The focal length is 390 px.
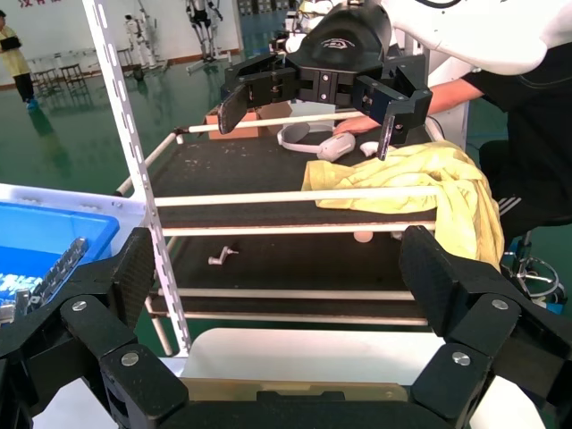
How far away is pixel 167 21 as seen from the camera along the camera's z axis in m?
6.009

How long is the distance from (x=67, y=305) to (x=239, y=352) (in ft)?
2.294

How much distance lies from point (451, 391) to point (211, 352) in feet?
2.439

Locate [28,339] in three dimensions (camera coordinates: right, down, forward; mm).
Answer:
(-64, 31, 91)

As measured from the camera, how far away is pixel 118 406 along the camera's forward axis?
0.081 m

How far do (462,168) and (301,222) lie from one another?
45.1 centimetres

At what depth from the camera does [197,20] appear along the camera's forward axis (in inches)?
231.87

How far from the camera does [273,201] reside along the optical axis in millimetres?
1209

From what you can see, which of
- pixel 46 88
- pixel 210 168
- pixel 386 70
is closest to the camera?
pixel 386 70

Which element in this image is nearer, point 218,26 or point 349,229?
point 349,229

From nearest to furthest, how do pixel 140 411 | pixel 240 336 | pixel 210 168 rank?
pixel 140 411
pixel 240 336
pixel 210 168

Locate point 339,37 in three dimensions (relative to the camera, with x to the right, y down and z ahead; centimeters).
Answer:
(4.1, -13.9, 31.0)

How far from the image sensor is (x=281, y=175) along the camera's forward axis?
4.445 feet

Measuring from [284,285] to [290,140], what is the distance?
59.9cm

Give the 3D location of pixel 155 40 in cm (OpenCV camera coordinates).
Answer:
(-211.4, -282.1, 616.1)

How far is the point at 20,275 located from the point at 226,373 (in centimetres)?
39.4

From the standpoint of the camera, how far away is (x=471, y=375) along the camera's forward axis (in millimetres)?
82

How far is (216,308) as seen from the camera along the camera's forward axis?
1.376 m

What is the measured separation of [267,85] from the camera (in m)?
0.304

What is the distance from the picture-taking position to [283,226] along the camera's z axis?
1138 mm

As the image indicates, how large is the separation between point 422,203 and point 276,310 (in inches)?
23.69

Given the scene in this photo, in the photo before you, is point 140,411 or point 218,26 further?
point 218,26

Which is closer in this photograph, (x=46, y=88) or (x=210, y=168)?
(x=210, y=168)
